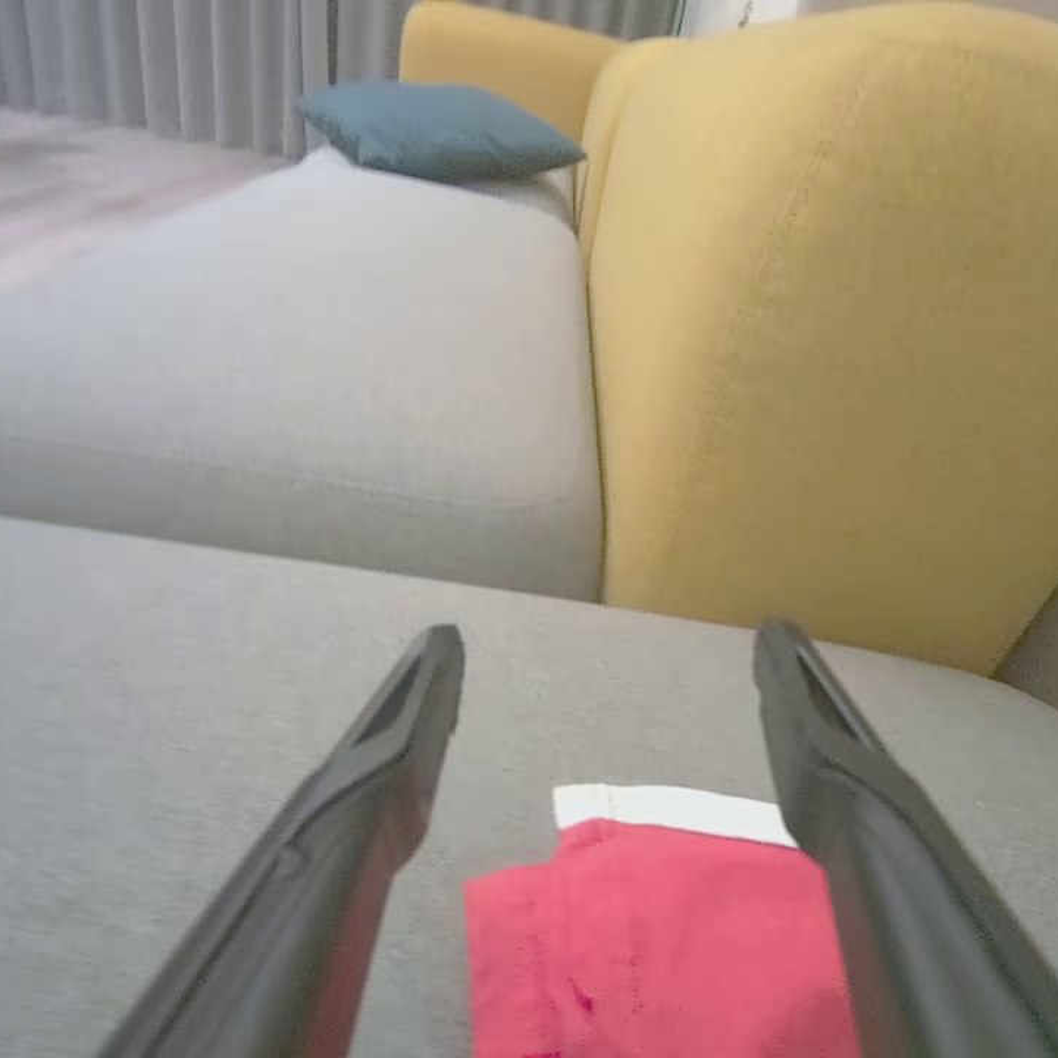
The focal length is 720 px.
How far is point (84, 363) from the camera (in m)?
0.517
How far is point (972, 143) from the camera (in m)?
0.345
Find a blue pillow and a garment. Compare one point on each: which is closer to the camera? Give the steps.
Blue pillow: at (450, 134), depth ~ 138.0 cm
Garment: at (651, 945), depth ~ 18.4 cm
Compare the depths: 18.4 < 138.0
Closer to the camera: garment
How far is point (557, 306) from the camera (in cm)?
89.7
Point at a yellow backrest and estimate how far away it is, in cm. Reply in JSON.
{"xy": [920, 215], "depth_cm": 35.8}
